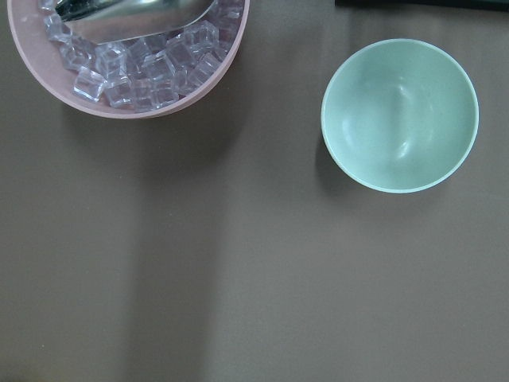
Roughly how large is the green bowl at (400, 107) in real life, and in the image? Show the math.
Actual span ≈ 13.7 cm
Edge pixels: (321, 116), (478, 116)
Span in pixels = 478 - 321 = 157 px
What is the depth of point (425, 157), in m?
0.357
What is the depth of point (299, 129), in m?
0.385
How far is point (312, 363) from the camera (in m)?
0.384
